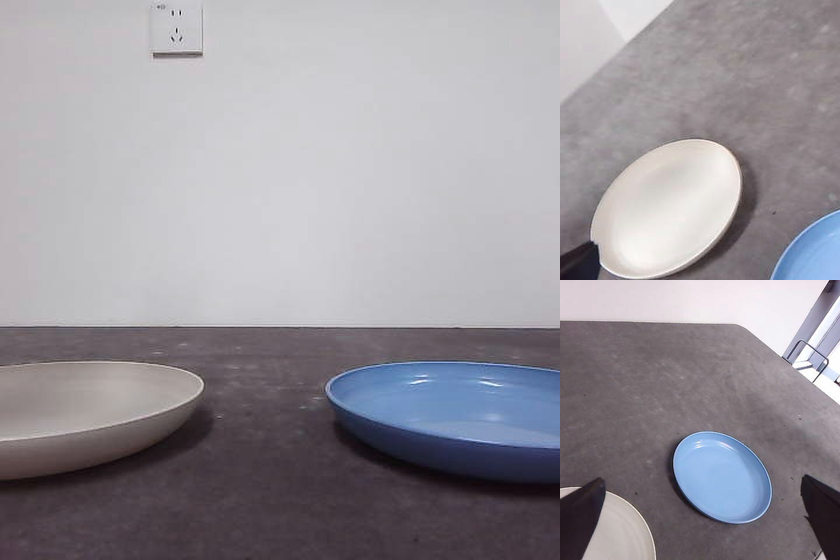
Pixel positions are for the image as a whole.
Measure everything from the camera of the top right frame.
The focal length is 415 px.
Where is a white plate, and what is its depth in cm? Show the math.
Location: (669, 205)
Opposite edges: (606, 270), (728, 149)
Size in pixels = √((728 - 606)² + (270 - 149)²) = 172 px
Physical size ≈ 19.9 cm
Depth = focal length · physical size / size in pixels = 415 · 19.9 / 172 = 48.0 cm
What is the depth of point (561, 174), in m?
0.661
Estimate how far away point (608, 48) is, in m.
1.462
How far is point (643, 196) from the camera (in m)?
0.554
